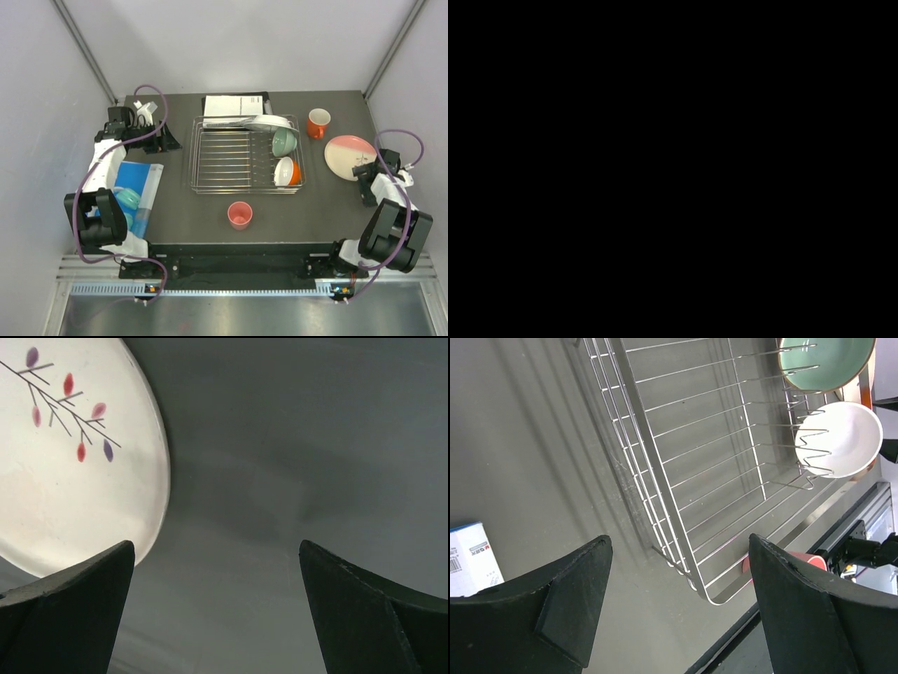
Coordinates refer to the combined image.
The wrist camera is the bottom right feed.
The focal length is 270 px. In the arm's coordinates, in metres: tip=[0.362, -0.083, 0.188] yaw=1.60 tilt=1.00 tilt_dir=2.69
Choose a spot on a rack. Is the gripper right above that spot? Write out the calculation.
Rack: pixel (660, 478)
Spot straight below the gripper: (589, 521)
Offset right in the picture ~ 0.024 m
Offset up in the picture ~ 0.039 m
Picture right, in the arm's axes = (cos(yaw), sin(yaw)) = (cos(1.60), sin(1.60)) = (-0.029, 1.000)
Picture up, in the arm's axes = (-sin(yaw), cos(yaw)) = (-1.000, -0.029)
Move = offset right * picture right + offset up * picture up = 0.024 * (-0.029, 1.000) + 0.039 * (-1.000, -0.029) = (-0.040, 0.023) m
New position = tip + move = (0.362, -0.083) + (-0.040, 0.023) = (0.322, -0.060) m
Distance to move = sqrt((-0.040)**2 + 0.023**2) = 0.046 m
Lined up (within 0.02 m)? 0.046 >= 0.02, so no
